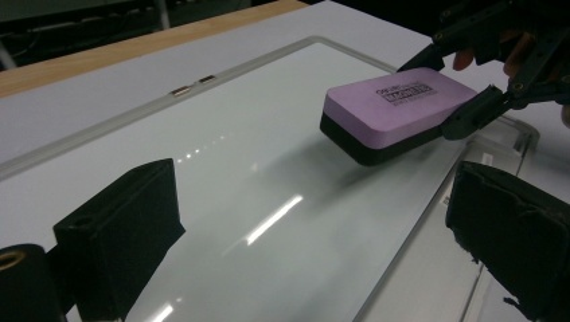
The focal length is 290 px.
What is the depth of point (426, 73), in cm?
21.8
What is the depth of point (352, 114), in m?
0.167
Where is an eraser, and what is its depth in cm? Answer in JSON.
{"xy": [386, 110], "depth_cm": 17.3}
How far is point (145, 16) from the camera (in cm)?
190.4
